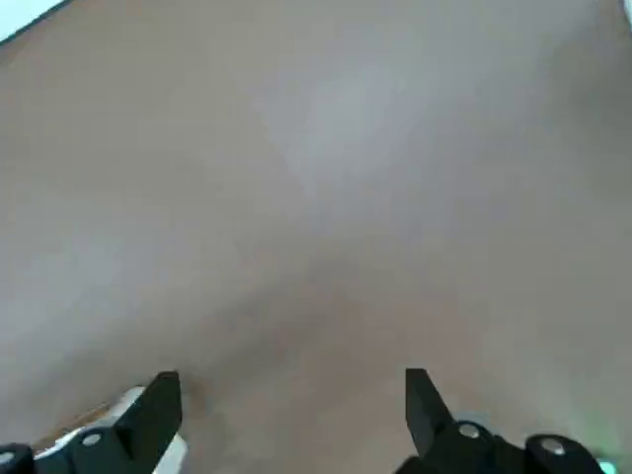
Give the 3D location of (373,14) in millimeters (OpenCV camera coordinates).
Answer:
(77, -307, 518)

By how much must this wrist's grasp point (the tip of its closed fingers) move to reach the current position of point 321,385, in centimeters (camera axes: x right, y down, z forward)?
(1.5, 17.3, 43.5)

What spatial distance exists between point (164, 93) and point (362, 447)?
2.004ft

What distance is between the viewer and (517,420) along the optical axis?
1.999 ft

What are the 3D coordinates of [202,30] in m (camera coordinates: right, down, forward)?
(-0.155, -0.283, 0.515)

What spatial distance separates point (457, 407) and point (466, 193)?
1.107 ft

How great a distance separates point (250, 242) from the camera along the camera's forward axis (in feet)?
1.828

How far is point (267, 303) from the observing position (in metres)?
0.570

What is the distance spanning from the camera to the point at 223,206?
1.801 ft

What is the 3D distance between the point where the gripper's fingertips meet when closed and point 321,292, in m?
0.416

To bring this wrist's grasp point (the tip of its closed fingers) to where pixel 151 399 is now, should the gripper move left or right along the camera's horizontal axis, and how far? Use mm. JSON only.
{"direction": "left", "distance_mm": 43}

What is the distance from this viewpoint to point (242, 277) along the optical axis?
1.850 feet

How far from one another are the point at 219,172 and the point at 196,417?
37.8 centimetres

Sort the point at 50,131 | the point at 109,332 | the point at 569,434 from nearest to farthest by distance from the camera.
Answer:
the point at 50,131, the point at 109,332, the point at 569,434

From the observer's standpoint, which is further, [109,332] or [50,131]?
[109,332]

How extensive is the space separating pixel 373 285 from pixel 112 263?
0.385 metres

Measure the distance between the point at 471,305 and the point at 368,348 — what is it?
0.169 meters

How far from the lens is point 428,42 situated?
525 mm

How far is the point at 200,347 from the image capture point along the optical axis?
0.576 m

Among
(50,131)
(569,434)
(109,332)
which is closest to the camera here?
(50,131)

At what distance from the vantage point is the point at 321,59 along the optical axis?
52.5 cm

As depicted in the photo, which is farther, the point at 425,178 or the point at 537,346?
the point at 537,346

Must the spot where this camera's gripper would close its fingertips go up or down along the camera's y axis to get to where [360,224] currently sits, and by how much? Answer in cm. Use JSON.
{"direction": "up", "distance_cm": 7.5}

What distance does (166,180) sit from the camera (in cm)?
54.1

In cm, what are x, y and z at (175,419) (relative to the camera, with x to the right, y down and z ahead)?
(-5.0, 6.4, 13.5)

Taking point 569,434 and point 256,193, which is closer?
point 256,193

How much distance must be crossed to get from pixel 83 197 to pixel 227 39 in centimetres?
30.1
